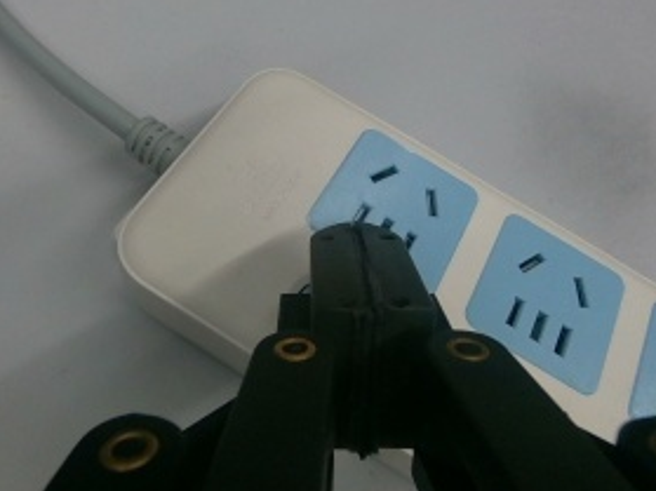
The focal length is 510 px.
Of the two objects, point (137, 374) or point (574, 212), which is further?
point (574, 212)

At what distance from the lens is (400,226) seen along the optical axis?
12.2 centimetres

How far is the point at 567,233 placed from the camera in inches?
5.21

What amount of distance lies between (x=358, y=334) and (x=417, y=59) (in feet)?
0.451

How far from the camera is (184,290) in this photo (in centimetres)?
10.6

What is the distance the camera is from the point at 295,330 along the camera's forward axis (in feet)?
0.289

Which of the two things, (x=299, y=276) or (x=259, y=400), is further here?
(x=299, y=276)

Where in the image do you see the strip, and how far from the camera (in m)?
(278, 189), 0.119 m

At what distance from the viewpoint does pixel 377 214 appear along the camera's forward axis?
0.122 meters

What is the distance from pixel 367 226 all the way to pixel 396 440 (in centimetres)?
4.9

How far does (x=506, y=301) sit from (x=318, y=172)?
53 mm

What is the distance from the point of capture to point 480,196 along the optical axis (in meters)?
0.130

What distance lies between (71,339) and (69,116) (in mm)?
67

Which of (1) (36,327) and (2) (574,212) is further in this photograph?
(2) (574,212)

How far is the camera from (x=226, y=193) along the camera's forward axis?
0.116 metres

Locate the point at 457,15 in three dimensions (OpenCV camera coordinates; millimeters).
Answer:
(50, -90, 199)

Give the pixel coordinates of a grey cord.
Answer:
(36,52)

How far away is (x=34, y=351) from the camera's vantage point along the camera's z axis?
0.121m

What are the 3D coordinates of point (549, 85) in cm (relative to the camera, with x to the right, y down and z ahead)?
(8.4, -6.1, 19.5)
